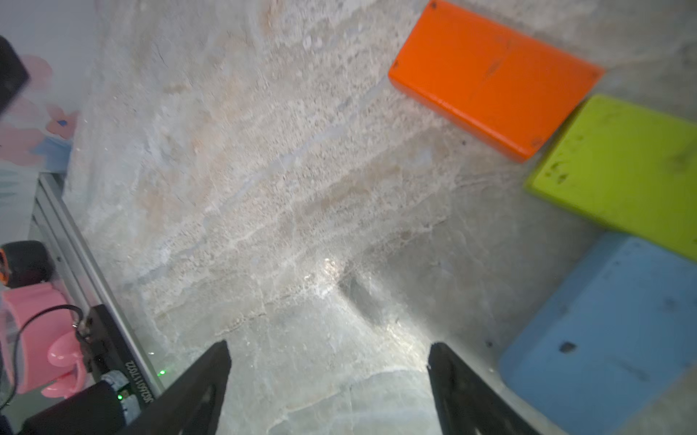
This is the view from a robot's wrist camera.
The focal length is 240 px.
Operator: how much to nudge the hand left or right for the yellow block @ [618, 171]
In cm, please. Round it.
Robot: 9 cm right
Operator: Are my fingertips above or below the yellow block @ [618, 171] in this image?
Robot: below
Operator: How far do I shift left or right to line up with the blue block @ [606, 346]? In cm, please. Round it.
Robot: 9 cm right
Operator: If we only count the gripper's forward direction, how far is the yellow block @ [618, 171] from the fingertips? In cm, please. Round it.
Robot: 1 cm
